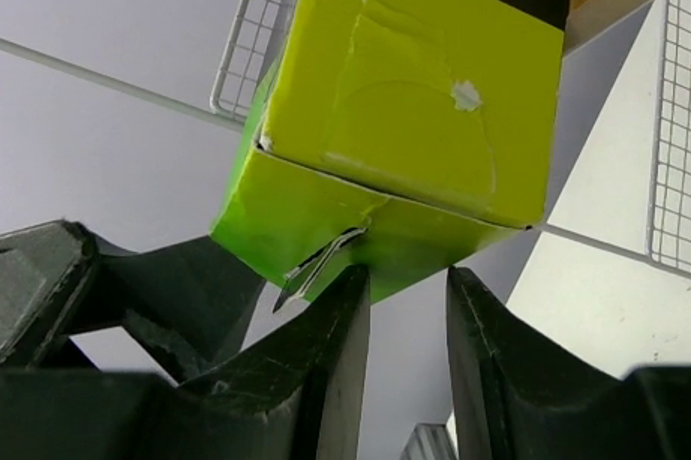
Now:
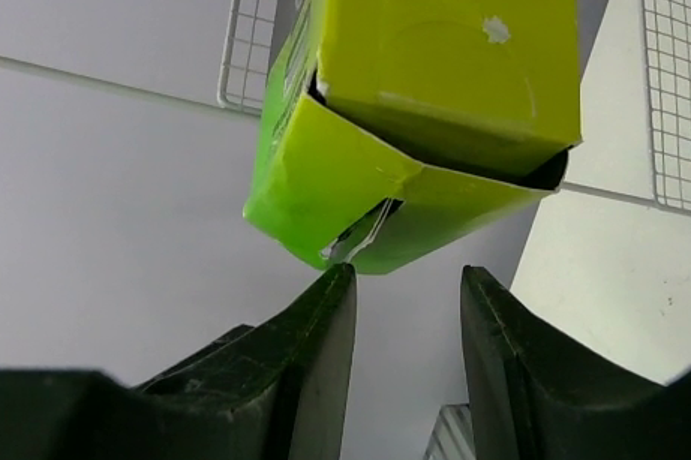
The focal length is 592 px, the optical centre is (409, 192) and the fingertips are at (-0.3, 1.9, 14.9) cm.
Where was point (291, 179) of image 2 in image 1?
[249, 213]
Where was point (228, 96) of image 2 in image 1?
[221, 102]
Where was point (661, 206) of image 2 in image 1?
[655, 263]
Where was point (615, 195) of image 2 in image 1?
[608, 247]
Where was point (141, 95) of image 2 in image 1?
[133, 91]
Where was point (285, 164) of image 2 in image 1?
[241, 201]
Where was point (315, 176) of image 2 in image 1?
[272, 213]
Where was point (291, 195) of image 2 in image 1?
[250, 226]
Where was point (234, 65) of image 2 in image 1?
[232, 71]
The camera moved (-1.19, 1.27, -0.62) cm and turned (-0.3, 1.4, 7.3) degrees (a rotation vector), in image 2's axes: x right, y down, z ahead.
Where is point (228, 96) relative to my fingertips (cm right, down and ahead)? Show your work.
In image 1: (221, 102)
Lens distortion: small
With the camera's turn undone = (221, 102) rotated by (0.3, -1.4, -7.3) degrees = (195, 124)
Shift in x = 195 − 228 = -33 px
Pixels from centre = 195 − 409 = -214 px
Depth = (focal length × move right − pixels from centre × move ahead) / shift = (592 × (-1.19) − (-214) × (-0.62)) / (-33) = (-704.48 − 132.68) / (-33) = -837.16 / (-33) = 25.4 cm
Right of the camera = (x − centre x) × depth / focal length = (228 − 409) × 25.4 / 592 = -7.8 cm
Down from the camera = (y − centre y) × depth / focal length = (96 − 192) × 25.4 / 592 = -4.1 cm
From the fingertips = (right, down, depth) − fingertips = (-7.8, -4.1, 25.4) − (-0.3, 1.9, 14.9) = (-7.5, -6.0, 10.5) cm
Would closing now pinch that exact spot? no
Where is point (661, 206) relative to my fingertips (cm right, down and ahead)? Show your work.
In image 1: (655, 263)
Lens distortion: small
With the camera's turn undone = (655, 263) rotated by (0.3, -1.4, -7.3) degrees = (645, 229)
Shift in y = 229 − 206 = 23 px
Pixels from centre = 229 − 192 = 37 px
Depth = (focal length × move down − pixels from centre × move ahead) / shift = (592 × 1.27 − 37 × (-0.62)) / 23 = (751.84 − (-22.94)) / 23 = 774.78 / 23 = 33.7 cm
Right of the camera ≈ 14.5 cm
Down from the camera ≈ 0.8 cm
From the fingertips = (right, down, depth) − fingertips = (14.5, 0.8, 33.7) − (-0.3, 1.9, 14.9) = (14.8, -1.1, 18.8) cm
Would closing now pinch that exact spot? no
